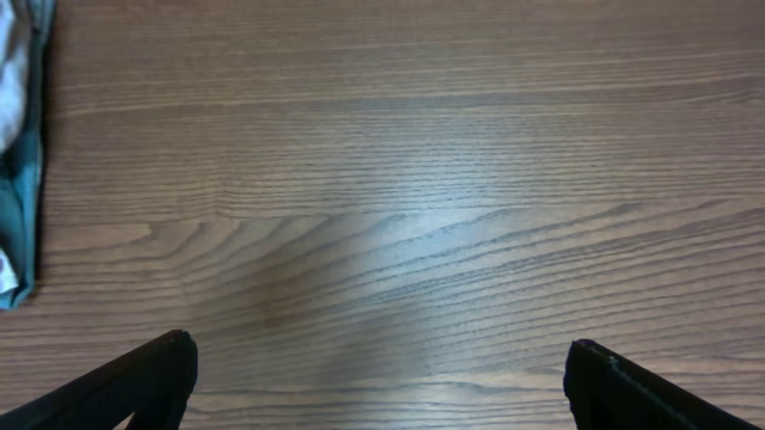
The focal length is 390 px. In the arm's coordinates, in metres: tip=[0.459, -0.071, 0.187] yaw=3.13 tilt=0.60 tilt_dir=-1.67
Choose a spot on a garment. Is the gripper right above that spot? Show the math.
Garment: pixel (22, 155)
Spot straight below the gripper: (366, 298)
Gap right in the picture ~ -0.241 m
Gap up in the picture ~ 0.095 m
Picture right, in the arm's axes = (cos(yaw), sin(yaw)) = (cos(3.13), sin(3.13)) = (-1.000, 0.012)
Picture up, in the arm's axes = (-sin(yaw), cos(yaw)) = (-0.012, -1.000)
Move = gap right * picture right + gap up * picture up = -0.241 * (-1.000, 0.012) + 0.095 * (-0.012, -1.000) = (0.240, -0.098) m
New position = tip + move = (0.459, -0.071) + (0.240, -0.098) = (0.699, -0.169) m
Length of the move = sqrt(0.240**2 + (-0.098)**2) = 0.259 m
Lined up (within 0.02 m)? 0.259 >= 0.02, so no
